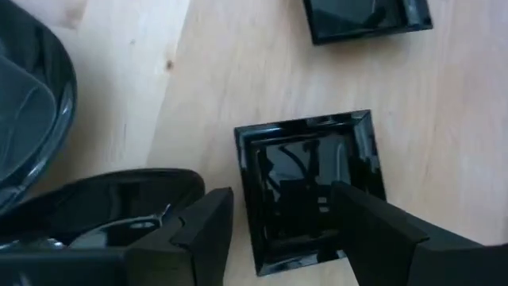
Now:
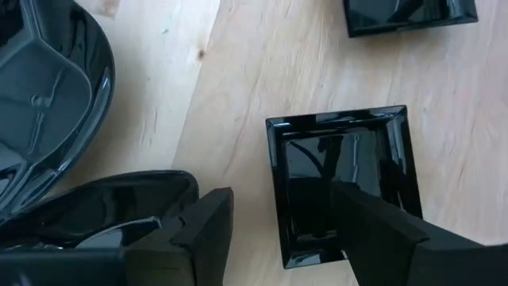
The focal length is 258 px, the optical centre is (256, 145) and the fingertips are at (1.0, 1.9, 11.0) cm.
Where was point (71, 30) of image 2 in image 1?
[33, 46]
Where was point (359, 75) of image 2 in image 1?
[326, 81]
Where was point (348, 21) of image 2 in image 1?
[312, 29]
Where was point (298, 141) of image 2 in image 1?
[267, 148]
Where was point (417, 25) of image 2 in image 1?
[378, 32]
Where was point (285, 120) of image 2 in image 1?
[253, 128]
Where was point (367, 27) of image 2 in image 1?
[332, 34]
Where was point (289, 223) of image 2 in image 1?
[261, 228]
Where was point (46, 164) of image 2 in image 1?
[10, 182]
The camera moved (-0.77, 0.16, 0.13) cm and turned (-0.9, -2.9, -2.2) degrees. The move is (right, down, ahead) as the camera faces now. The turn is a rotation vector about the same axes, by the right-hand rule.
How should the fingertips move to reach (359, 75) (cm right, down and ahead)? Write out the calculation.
In image 1: (326, 81)
Lens distortion: small
With the camera's turn undone = (326, 81) rotated by (0.9, 2.9, 2.2) degrees = (343, 79)
Disparity in x = 343 − 359 = -16 px
Pixels from centre = 343 − 256 = 87 px
Depth = (focal length × move right − pixels from centre × move ahead) ÷ disparity = (258 × (-0.77) − 87 × 0.13) ÷ (-16) = (-198.66 − 11.31) ÷ (-16) = -209.97 ÷ (-16) = 13.1 cm
Right of the camera = (x − centre x) × depth ÷ focal length = (359 − 256) × 13.1 ÷ 258 = 5.2 cm
Down from the camera = (y − centre y) × depth ÷ focal length = (75 − 145) × 13.1 ÷ 258 = -3.6 cm
Offset = (right, down, depth) − fingertips = (5.2, -3.6, 13.1) − (1.0, 1.9, 11.0) = (4.2, -5.5, 2.1) cm
Between the fingers? no
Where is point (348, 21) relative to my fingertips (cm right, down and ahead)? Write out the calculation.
In image 1: (312, 29)
Lens distortion: small
With the camera's turn undone = (312, 29) rotated by (0.9, 2.9, 2.2) degrees = (331, 25)
Disparity in x = 331 − 348 = -17 px
Pixels from centre = 331 − 256 = 75 px
Depth = (focal length × move right − pixels from centre × move ahead) ÷ disparity = (258 × (-0.77) − 75 × 0.13) ÷ (-17) = (-198.66 − 9.75) ÷ (-17) = -208.41 ÷ (-17) = 12.3 cm
Right of the camera = (x − centre x) × depth ÷ focal length = (348 − 256) × 12.3 ÷ 258 = 4.4 cm
Down from the camera = (y − centre y) × depth ÷ focal length = (21 − 145) × 12.3 ÷ 258 = -5.9 cm
Offset = (right, down, depth) − fingertips = (4.4, -5.9, 12.3) − (1.0, 1.9, 11.0) = (3.4, -7.8, 1.3) cm
Between the fingers? no
